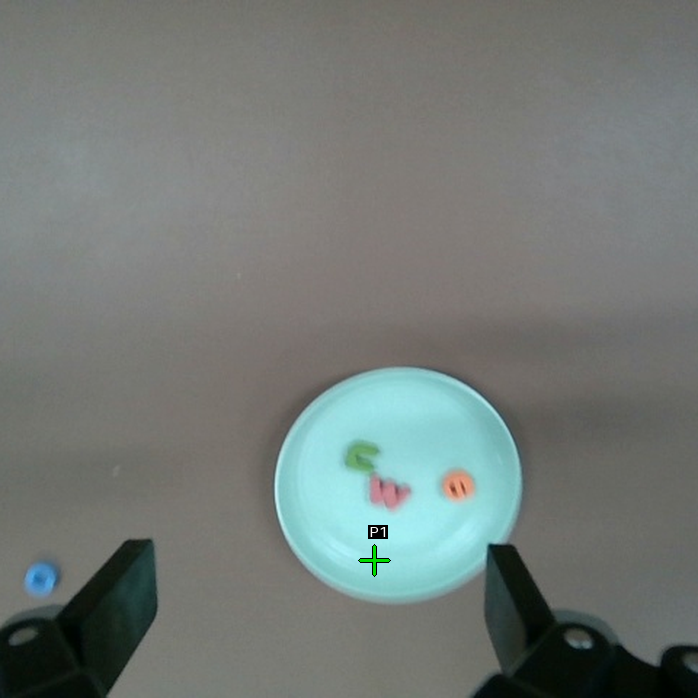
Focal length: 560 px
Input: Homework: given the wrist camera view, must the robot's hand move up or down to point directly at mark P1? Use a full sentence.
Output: Judging by the wrist camera, the tool tip reaches alignment with mark P1 by moving down.
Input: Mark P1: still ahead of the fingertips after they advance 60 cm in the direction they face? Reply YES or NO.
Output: NO
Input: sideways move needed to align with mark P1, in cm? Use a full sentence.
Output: Lining my fingers up with mark P1 takes a sideways move of 2.4 cm to the right.
